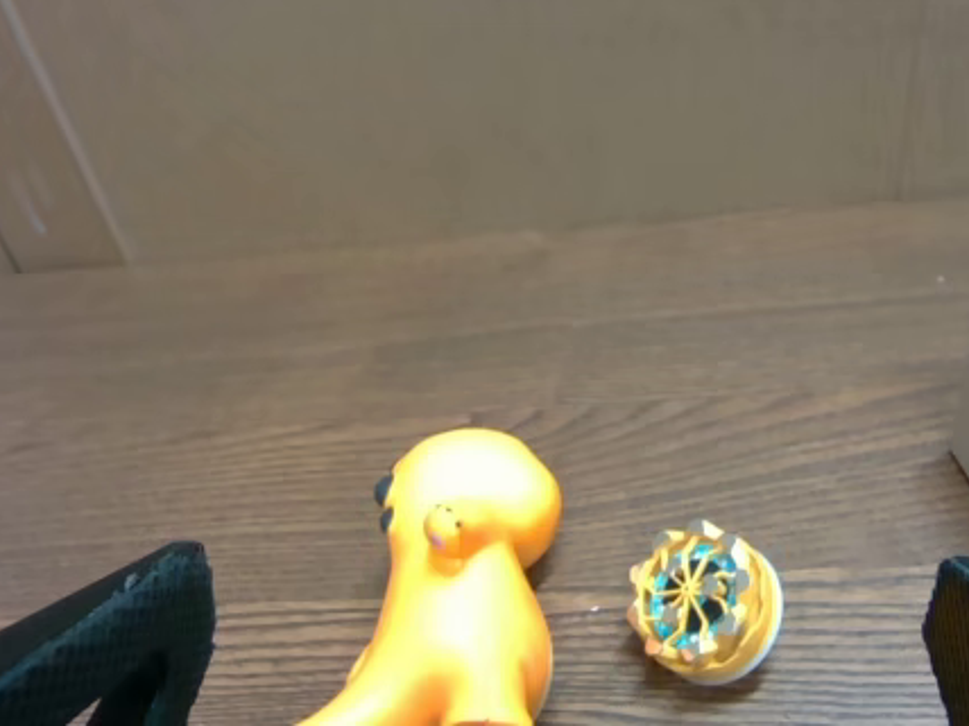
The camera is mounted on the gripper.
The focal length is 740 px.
what's the in-plane offset to the small round gold toy at x=705, y=611 from the tool tip's line
Give it in mm. 44 to the right / 123 down
What's the along-axis gap between the gripper tips and the orange dinosaur toy at x=453, y=666 in mm? Leave out the unit. 69
I need to center on the orange dinosaur toy at x=453, y=666. Shift left or right? left
